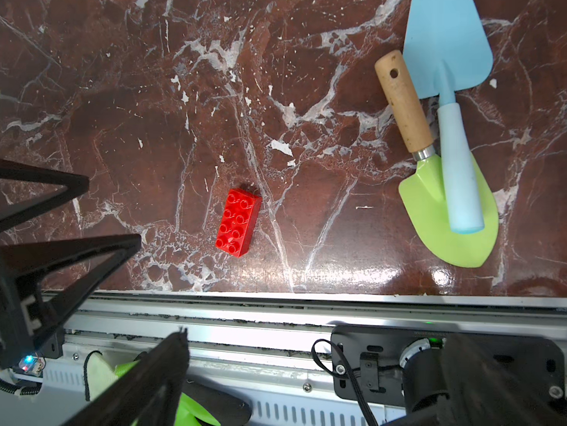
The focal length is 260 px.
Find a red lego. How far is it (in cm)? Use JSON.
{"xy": [242, 203], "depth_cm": 27.2}
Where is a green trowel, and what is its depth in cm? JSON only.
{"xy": [465, 250], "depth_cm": 23.3}
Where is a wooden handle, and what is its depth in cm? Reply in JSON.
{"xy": [391, 69], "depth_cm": 21.2}
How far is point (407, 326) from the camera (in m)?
0.258
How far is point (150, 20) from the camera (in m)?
0.310
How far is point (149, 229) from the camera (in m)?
0.334
